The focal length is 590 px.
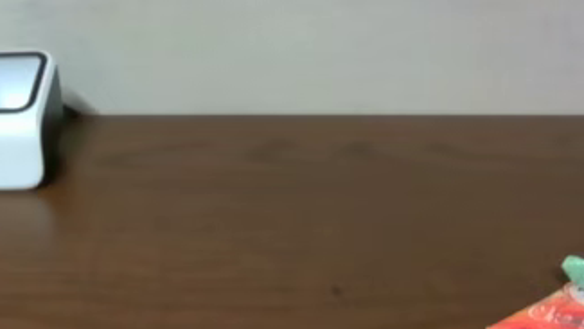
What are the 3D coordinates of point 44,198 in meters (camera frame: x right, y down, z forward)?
(-0.206, 0.028, 0.458)

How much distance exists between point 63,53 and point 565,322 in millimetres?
477

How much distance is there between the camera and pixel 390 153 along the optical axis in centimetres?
56.1

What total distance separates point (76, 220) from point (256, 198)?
0.477ft

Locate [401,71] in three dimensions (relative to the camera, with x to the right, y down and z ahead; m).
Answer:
(0.102, -0.090, 0.603)

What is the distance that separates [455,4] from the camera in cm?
57.7

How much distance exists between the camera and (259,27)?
0.568 m

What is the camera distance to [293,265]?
40.2 cm

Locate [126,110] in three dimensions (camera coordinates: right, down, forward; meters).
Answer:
(-0.174, -0.057, 0.599)

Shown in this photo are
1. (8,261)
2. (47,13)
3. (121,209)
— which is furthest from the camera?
(47,13)

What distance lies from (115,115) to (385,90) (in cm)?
27.9

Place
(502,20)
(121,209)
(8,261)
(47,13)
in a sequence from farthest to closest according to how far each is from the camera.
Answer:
(502,20), (47,13), (121,209), (8,261)

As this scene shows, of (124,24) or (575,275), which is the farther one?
(124,24)

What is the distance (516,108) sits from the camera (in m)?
0.633

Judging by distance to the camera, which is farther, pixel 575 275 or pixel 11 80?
pixel 11 80

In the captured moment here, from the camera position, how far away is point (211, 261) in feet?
1.311

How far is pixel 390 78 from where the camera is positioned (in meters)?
0.605

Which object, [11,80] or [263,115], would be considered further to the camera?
[263,115]

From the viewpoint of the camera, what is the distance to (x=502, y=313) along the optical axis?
1.226ft

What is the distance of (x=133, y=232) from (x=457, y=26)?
0.359 metres

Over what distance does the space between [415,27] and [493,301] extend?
290 mm

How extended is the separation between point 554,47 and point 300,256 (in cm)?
34.8

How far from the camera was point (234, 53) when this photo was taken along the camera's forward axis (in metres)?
0.579
